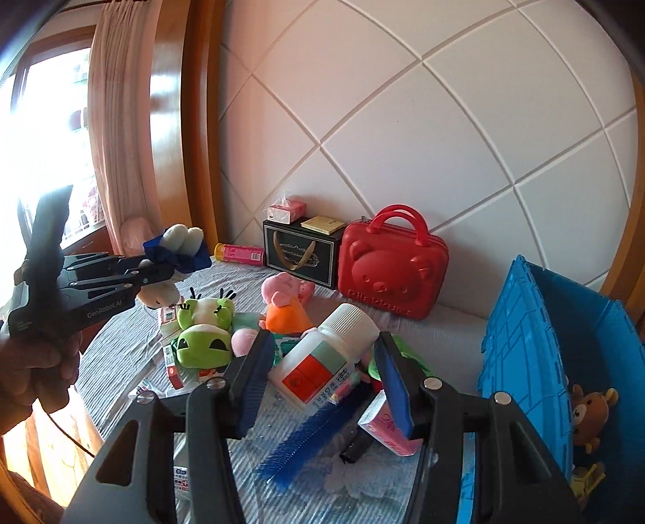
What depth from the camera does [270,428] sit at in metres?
0.420

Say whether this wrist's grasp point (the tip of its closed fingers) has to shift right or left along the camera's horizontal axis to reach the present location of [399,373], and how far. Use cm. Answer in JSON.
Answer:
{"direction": "right", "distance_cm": 2.7}

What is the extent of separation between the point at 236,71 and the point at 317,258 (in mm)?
821

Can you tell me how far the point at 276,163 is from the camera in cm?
82.8

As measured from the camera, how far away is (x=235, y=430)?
6.4 centimetres

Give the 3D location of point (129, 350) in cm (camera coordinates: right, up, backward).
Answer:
(-55.0, -22.1, -52.4)

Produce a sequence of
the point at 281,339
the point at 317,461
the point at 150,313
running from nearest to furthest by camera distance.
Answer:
the point at 317,461 → the point at 281,339 → the point at 150,313

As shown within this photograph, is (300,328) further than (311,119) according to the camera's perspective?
No

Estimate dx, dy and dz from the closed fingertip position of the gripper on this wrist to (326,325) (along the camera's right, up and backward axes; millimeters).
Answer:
(1, 13, 19)

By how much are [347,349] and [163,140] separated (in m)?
1.205

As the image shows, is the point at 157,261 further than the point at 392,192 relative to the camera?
No

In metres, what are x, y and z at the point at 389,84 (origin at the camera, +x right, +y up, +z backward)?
(0.190, 0.536, -0.534)

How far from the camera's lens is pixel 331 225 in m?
0.784

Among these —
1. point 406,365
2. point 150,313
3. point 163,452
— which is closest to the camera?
point 163,452

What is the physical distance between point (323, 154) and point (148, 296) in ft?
2.249

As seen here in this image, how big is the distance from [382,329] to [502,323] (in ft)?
1.100

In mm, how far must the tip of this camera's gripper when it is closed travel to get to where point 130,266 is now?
214

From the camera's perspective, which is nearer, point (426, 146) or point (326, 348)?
point (326, 348)

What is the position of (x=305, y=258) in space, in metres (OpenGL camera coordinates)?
(-0.053, 0.047, -0.789)

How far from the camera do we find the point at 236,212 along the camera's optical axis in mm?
1035

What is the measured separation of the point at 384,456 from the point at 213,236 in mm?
1023

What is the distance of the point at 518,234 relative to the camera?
1.811 ft

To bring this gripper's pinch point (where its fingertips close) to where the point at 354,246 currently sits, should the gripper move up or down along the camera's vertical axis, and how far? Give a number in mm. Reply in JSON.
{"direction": "up", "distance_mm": 109}

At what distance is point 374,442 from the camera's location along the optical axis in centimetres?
39.8

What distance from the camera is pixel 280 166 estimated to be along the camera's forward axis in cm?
82.8

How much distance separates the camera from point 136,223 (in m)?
1.296

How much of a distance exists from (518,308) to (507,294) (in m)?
0.097
